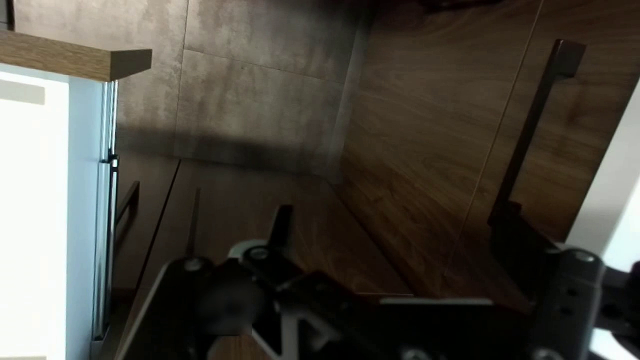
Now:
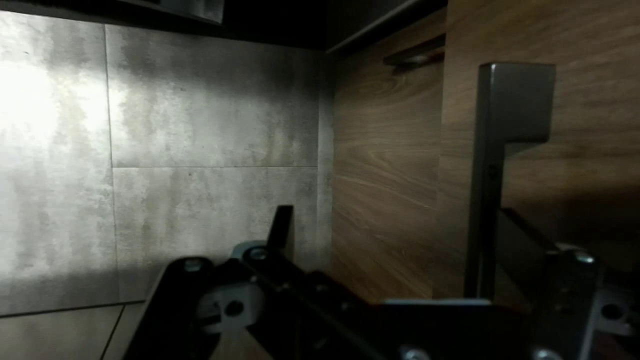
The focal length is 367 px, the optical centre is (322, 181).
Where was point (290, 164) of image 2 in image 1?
[323, 77]
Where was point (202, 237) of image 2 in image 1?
[243, 121]
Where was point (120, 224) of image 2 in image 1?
[182, 97]
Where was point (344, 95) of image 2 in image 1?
[381, 25]
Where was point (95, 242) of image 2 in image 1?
[161, 107]
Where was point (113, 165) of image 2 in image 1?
[184, 47]
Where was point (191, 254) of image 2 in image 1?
[232, 133]
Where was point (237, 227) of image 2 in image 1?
[271, 120]
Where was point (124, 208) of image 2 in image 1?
[187, 84]
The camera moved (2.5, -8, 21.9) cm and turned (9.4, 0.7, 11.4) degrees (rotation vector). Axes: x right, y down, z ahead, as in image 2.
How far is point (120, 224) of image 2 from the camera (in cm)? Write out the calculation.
Same point in image 1: (182, 97)
Lens distortion: small
With the camera's turn undone = (182, 97) rotated by (-9.4, -0.7, -11.4) degrees = (172, 187)
Parallax in x = 172 - 120 = 52 px
Pixels from centre = 172 - 322 = -150 px
Depth = (focal length × move right - pixels from centre × move ahead) / parallax = (367 × 2.5 - (-150) × 21.9) / 52 = (917.5 - (-3285)) / 52 = 4202.5 / 52 = 80.8 cm
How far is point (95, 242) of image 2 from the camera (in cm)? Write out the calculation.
Same point in image 1: (161, 107)
Lens distortion: small
With the camera's turn undone = (161, 107) rotated by (-9.4, -0.7, -11.4) degrees = (152, 201)
Parallax in x = 152 - 95 = 57 px
Pixels from centre = 152 - 322 = -170 px
Depth = (focal length × move right - pixels from centre × move ahead) / parallax = (367 × 2.5 - (-170) × 21.9) / 57 = (917.5 - (-3723)) / 57 = 4640.5 / 57 = 81.4 cm
